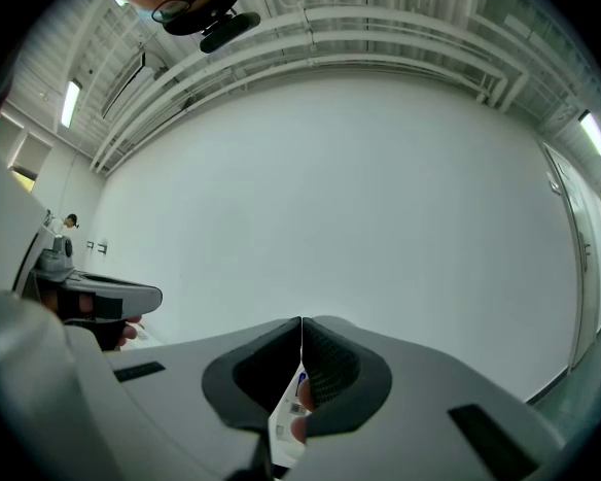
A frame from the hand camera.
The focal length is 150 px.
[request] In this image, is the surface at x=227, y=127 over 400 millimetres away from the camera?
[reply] yep
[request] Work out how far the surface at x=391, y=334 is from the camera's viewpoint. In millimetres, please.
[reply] 407 millimetres
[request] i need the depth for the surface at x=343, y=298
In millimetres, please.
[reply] 474 millimetres
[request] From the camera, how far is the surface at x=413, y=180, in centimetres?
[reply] 53.0 centimetres
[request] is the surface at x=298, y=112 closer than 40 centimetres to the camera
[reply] nope
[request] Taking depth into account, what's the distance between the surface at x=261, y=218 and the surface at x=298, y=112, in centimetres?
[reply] 71.8 centimetres
